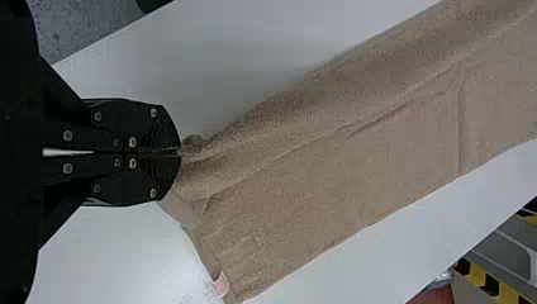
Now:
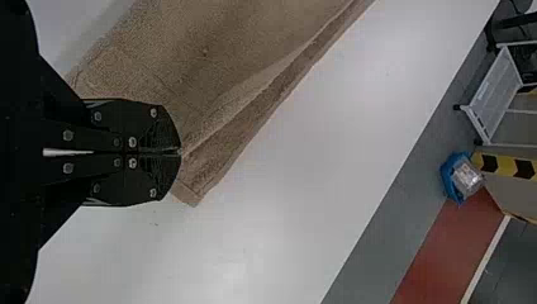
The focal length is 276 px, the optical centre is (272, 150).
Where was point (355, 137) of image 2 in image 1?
[368, 288]
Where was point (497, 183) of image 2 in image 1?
[462, 287]
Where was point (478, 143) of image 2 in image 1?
hidden
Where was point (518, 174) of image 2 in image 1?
[484, 287]
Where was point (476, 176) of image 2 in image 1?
[446, 274]
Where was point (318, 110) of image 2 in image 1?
[351, 266]
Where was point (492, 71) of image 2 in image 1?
hidden
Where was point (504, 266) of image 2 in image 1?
out of view
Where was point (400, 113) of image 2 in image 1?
[410, 275]
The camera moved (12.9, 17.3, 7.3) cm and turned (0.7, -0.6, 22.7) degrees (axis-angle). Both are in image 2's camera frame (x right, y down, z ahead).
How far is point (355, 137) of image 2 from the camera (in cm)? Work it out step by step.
In image 1: (368, 288)
Lens distortion: small
Corrected for the turn = (368, 288) rotated by (-0.7, 0.6, -22.7) degrees = (419, 244)
Shift in y = 244 - 137 = 107 px
Pixels from centre = 244 - 150 = 94 px
Depth = (focal length · move down - pixels from centre · move ahead) / shift = (276 · 17.3 - 94 · 7.3) / 107 = (4774.8 - 686.2) / 107 = 4088.6 / 107 = 38.2 cm
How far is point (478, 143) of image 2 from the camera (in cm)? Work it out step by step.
In image 1: hidden, so can't triangulate
Depth ≈ 198.1 cm
